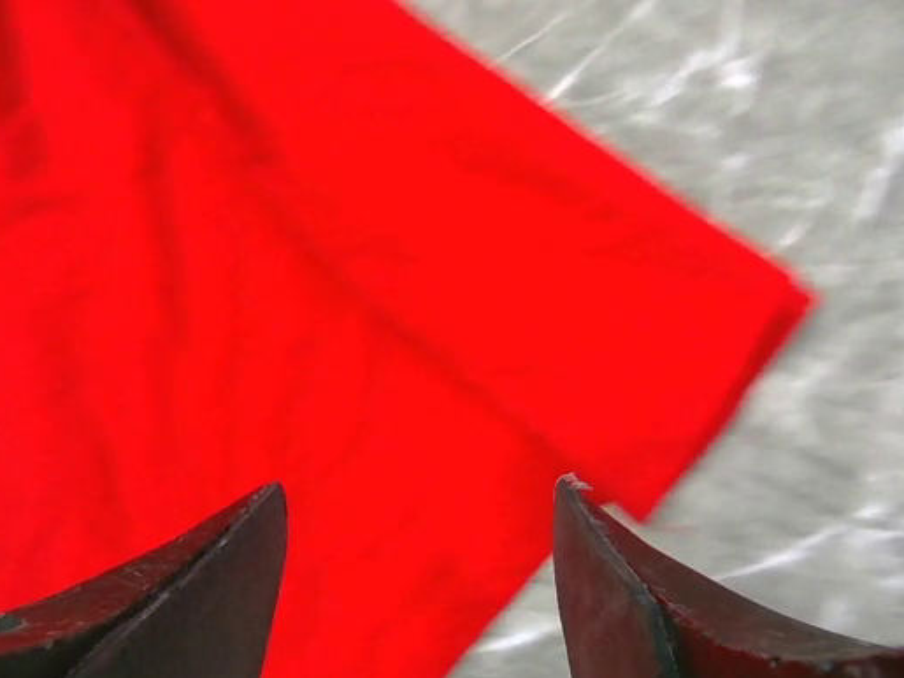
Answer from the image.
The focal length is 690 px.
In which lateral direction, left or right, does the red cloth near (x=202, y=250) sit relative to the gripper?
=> The answer is left.
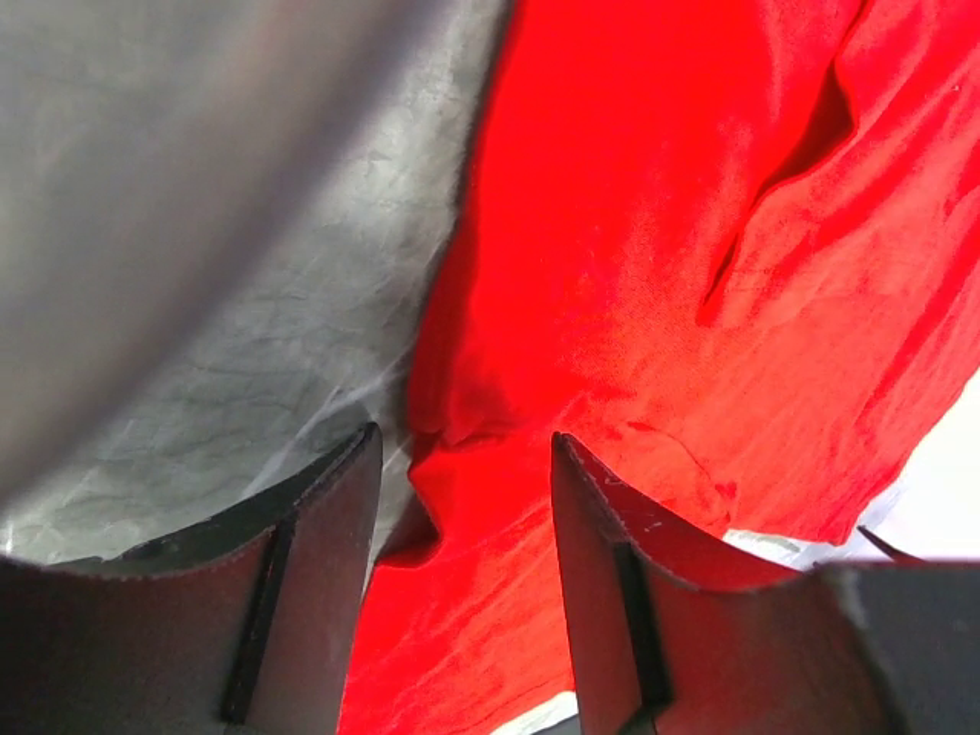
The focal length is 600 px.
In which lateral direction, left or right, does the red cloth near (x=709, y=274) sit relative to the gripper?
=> The answer is right.
